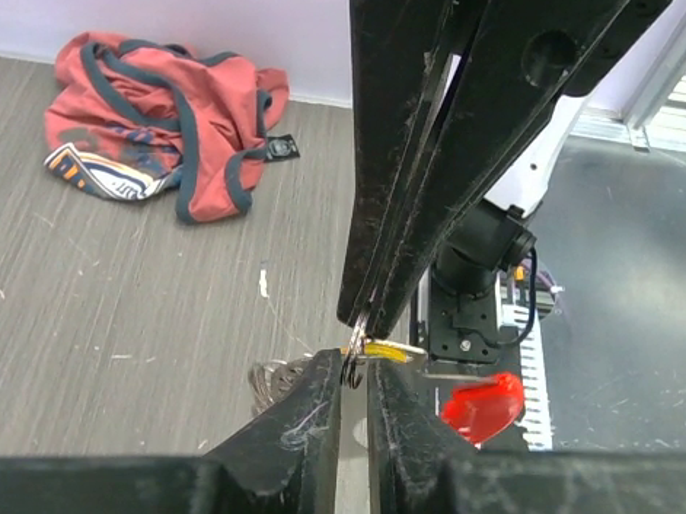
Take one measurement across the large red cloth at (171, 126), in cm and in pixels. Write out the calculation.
Actual size ≈ 23.3 cm
Opposite edges: (58, 95), (266, 153)
Size in the image = √((266 - 58)² + (153 - 95)²) = 216 px
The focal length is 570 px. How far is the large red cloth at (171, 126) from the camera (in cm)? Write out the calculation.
Distance from the camera = focal length · actual size / size in the image = 570 · 23.3 / 216 = 61.5 cm
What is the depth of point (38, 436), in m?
0.47
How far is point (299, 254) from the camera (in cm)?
60.3
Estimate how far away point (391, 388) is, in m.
0.12
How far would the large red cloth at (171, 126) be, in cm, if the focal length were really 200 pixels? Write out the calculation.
Distance from the camera = focal length · actual size / size in the image = 200 · 23.3 / 216 = 21.6 cm
